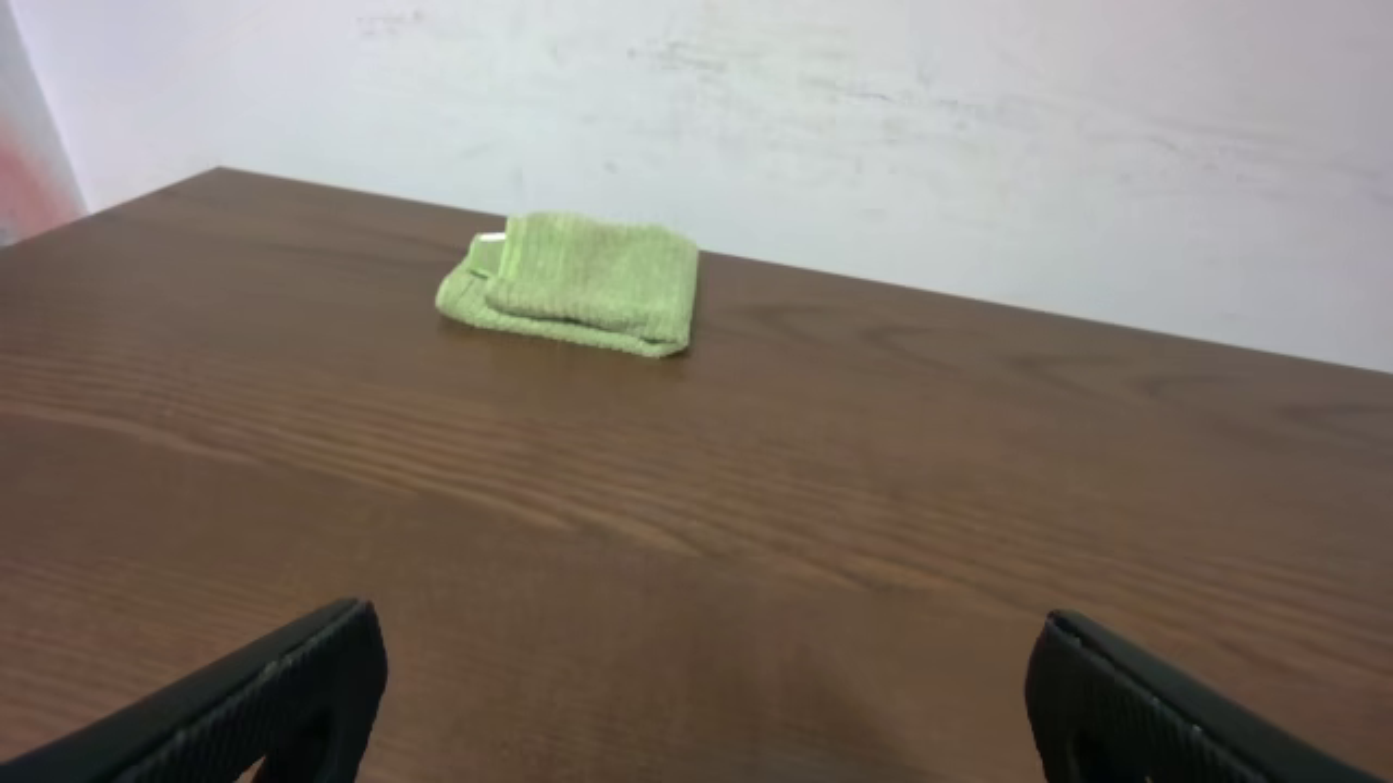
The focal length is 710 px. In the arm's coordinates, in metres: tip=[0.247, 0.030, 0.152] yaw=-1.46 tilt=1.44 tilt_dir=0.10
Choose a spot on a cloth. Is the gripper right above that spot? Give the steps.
Cloth: pixel (582, 281)
Where the gripper would land: below the image
Error right in the image ≈ -0.066 m
Error up in the image ≈ 0.383 m
Image right, in the arm's axes = (cos(yaw), sin(yaw)) = (cos(-1.46), sin(-1.46)) = (0.111, -0.994)
Image up, in the arm's axes = (-sin(yaw), cos(yaw)) = (0.994, 0.111)
Move = error right × image right + error up × image up = -0.066 × (0.111, -0.994) + 0.383 × (0.994, 0.111) = (0.373, 0.108) m
New position = tip + move = (0.247, 0.030) + (0.373, 0.108) = (0.620, 0.138) m
Distance to move = √(0.373² + 0.108²) = 0.388 m
Lined up (within 0.02 m)? 0.388 ≥ 0.02, so no
